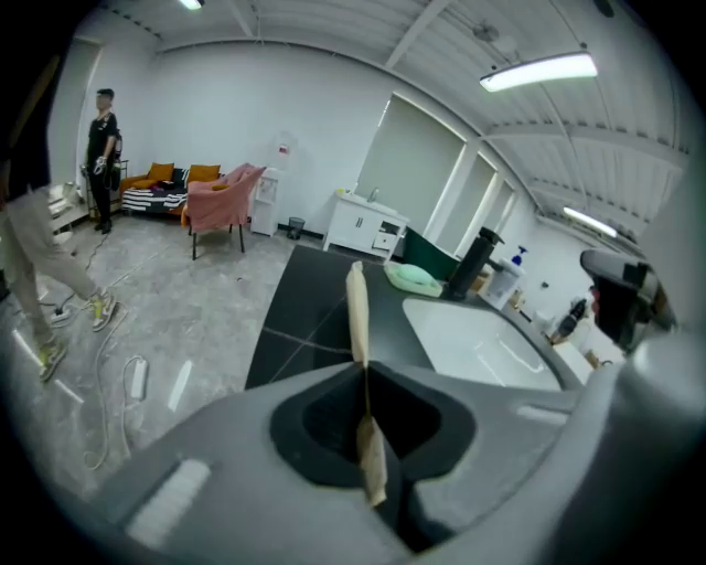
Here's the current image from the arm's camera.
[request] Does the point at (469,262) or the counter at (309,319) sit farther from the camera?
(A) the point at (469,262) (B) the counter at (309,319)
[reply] (A)
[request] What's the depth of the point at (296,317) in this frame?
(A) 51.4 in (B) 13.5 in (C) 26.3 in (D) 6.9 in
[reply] (D)
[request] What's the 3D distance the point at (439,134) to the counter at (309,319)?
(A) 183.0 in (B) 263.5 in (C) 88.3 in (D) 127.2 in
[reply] (D)
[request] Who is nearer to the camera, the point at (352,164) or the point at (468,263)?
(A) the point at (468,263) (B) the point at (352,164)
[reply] (A)
